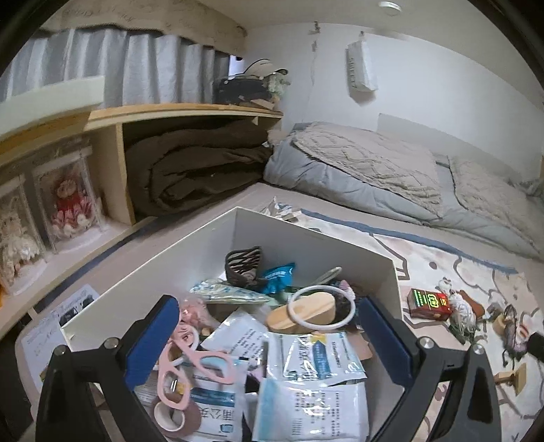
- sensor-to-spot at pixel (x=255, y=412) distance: 5.1 inches
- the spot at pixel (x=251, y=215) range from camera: 13.3 inches
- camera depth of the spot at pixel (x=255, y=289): 11.8 inches
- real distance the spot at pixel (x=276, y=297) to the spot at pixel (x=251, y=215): 5.2 inches
